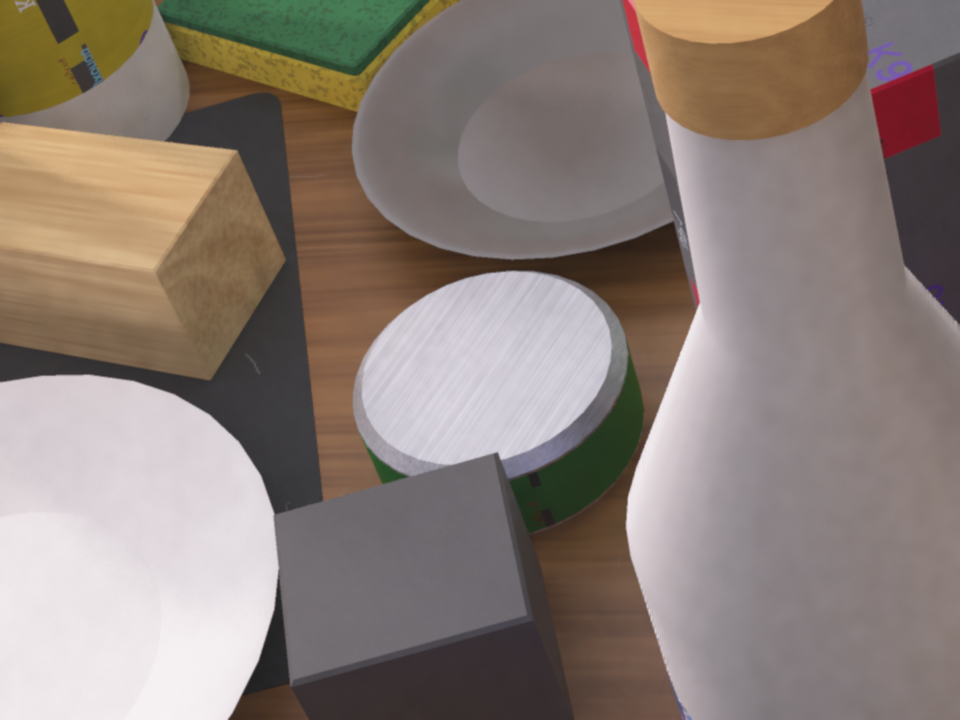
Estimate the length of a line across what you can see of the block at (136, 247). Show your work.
Physical size ≈ 7.7 cm
Opposite edges: (122, 364), (149, 140)
Size in the image = √((149 − 122)² + (364 − 140)²) = 226 px
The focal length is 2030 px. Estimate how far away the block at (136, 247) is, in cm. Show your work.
Depth = focal length × physical size ÷ size in the image = 2030 × 7.7 ÷ 226 = 69.2 cm
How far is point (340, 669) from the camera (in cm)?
51.8
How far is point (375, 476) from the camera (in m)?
0.636
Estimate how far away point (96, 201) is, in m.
0.674
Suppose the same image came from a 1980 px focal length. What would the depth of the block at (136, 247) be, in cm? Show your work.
Depth = focal length × physical size ÷ size in the image = 1980 × 7.7 ÷ 226 = 67.5 cm
